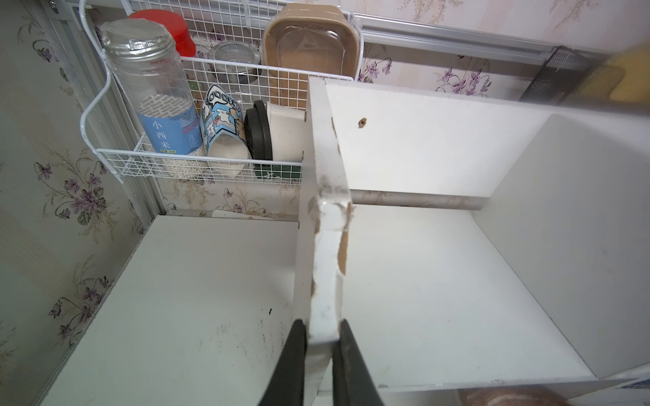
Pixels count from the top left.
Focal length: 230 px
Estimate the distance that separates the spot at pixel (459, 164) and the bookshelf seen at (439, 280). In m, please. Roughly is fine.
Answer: 0.09 metres
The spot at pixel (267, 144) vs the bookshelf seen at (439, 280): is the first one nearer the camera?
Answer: no
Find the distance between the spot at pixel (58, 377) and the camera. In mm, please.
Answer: 299 millimetres
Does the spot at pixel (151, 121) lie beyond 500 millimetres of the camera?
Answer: no
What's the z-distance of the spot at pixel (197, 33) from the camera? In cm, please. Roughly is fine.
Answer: 36 centimetres
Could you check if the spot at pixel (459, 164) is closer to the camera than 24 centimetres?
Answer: yes
